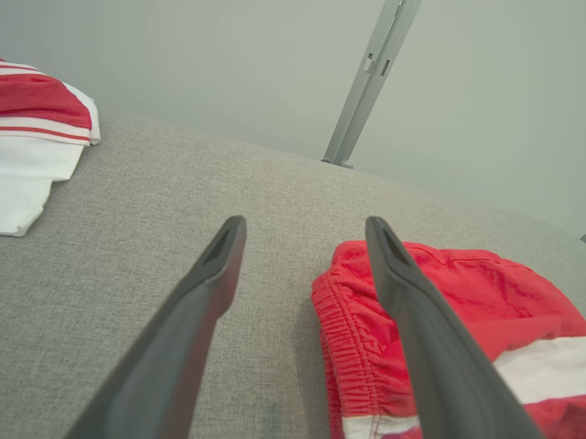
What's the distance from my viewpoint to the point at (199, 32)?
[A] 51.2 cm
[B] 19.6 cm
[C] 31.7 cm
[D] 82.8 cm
A
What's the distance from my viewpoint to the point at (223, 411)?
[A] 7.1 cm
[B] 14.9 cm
B
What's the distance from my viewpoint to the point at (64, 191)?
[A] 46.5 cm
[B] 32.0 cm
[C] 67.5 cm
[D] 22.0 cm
D
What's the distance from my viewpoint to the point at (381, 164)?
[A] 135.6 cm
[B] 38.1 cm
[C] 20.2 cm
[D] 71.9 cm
D
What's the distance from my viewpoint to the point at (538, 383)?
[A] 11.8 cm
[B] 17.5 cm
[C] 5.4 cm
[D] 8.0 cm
B
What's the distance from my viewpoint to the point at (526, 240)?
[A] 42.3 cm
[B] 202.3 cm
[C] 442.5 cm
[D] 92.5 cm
A
